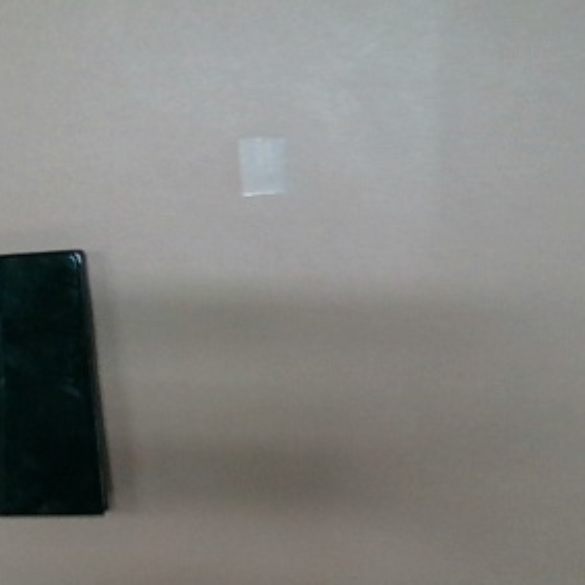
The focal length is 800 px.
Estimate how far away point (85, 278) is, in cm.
45.7
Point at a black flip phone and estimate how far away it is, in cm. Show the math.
Location: (29, 298)
Endpoints: (22, 254), (49, 513)
Size in pixels = sqrt((49 - 22)^2 + (513 - 254)^2) = 260 px
Physical size: about 15.6 cm
Depth = focal length * physical size / size in pixels = 800 * 15.6 / 260 = 48.0 cm
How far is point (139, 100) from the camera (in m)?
0.434
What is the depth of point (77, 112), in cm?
43.9
